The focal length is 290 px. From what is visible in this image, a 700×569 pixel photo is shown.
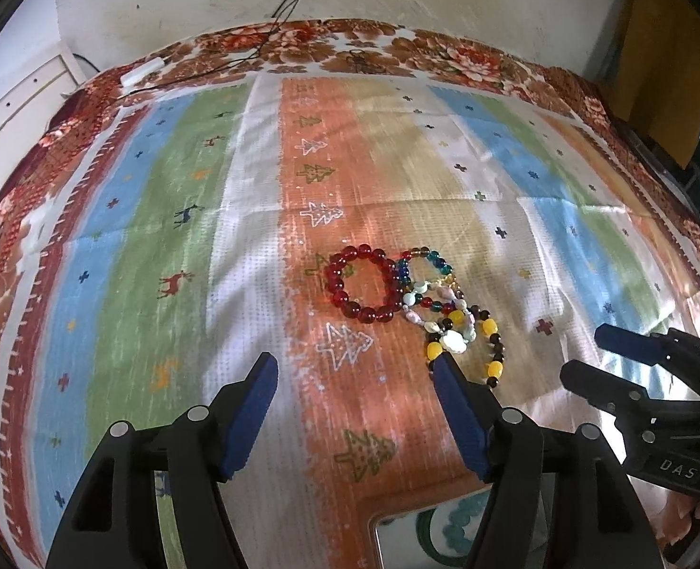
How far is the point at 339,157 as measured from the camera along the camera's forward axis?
1.115 ft

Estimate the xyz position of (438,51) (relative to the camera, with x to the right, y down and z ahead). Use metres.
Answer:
(0.257, -0.685, 0.626)

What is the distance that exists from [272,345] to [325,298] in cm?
5.7

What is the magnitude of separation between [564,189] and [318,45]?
692 millimetres

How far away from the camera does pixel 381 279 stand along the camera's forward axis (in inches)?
9.79

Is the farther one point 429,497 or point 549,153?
point 549,153

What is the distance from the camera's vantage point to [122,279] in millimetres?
221

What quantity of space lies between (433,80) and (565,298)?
0.59 meters

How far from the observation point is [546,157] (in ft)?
1.38

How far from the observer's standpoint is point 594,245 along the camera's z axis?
1.003 ft

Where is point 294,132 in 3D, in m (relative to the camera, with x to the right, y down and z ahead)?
(-0.078, -0.214, 0.367)

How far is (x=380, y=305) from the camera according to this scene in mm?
235

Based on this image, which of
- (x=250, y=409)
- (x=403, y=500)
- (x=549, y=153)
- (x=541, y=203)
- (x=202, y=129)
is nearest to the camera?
(x=250, y=409)

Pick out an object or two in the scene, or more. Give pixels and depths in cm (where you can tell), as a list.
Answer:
- striped cloth (160,257): 23.7 cm
- metal tin (376,552)
- brown board (668,67)
- floral bedspread (397,53): 60.8 cm

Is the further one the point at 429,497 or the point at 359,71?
the point at 359,71

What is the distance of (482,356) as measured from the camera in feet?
0.71

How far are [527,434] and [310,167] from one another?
0.33 metres

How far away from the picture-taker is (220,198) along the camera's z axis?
28.5 cm
